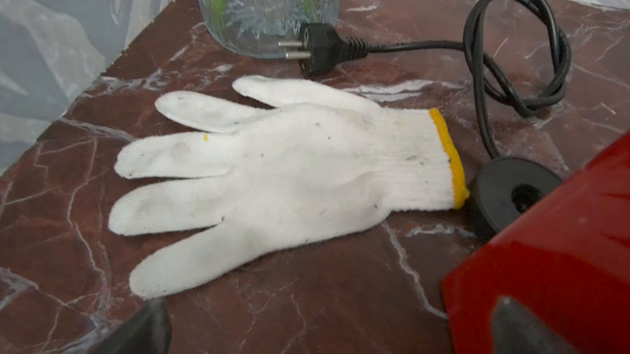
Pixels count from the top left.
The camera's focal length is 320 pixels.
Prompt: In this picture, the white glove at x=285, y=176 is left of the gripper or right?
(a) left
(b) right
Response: a

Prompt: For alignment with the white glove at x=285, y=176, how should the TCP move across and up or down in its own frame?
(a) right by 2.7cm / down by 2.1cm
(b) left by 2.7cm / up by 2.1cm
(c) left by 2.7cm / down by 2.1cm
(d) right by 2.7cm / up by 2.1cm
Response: c

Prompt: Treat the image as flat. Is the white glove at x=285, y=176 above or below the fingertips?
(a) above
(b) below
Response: a

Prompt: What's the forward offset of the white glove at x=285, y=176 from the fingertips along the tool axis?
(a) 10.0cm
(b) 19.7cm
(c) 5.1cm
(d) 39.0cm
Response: a

